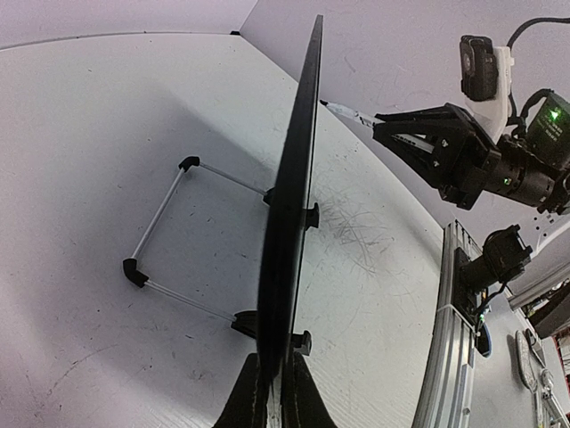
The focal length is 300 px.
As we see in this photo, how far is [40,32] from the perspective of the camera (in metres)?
0.311

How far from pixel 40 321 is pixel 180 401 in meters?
0.115

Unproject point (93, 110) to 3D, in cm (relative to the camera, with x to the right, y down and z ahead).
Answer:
(-21.2, -11.3, 29.2)

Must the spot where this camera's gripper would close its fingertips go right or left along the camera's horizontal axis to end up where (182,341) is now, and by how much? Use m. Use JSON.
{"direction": "left", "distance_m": 0.074}

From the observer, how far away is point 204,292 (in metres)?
0.247

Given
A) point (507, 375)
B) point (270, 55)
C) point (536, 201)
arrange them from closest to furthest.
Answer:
point (536, 201) → point (507, 375) → point (270, 55)

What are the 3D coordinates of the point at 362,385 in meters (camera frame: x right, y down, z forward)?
(0.088, 0.184, 0.270)

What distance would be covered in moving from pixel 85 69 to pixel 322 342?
44.2cm

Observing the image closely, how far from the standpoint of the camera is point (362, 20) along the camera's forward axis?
576 millimetres

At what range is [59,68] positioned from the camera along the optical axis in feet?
0.977

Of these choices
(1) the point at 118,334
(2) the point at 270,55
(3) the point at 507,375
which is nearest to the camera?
(1) the point at 118,334

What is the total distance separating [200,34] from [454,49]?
0.548m

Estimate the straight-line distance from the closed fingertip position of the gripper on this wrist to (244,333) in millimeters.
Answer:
161

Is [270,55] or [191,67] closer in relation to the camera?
[191,67]

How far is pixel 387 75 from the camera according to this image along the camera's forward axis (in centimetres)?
60.5

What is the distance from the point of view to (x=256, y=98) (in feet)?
1.666

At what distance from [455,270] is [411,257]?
12.7 centimetres

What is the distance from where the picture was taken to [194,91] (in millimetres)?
420

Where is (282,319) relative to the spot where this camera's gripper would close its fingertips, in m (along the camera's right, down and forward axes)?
(0.001, -0.027, -0.030)

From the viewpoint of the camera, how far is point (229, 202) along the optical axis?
32.6 centimetres

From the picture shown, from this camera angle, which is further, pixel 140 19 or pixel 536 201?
pixel 140 19

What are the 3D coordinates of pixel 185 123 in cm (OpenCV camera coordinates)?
(-11.7, -10.8, 36.5)

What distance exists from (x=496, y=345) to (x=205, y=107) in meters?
0.711

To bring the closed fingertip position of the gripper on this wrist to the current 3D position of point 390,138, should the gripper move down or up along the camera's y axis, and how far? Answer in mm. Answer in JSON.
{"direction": "up", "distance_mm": 112}

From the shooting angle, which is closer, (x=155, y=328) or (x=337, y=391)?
(x=155, y=328)

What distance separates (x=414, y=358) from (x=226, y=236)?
0.286 meters

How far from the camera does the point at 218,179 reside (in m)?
0.337
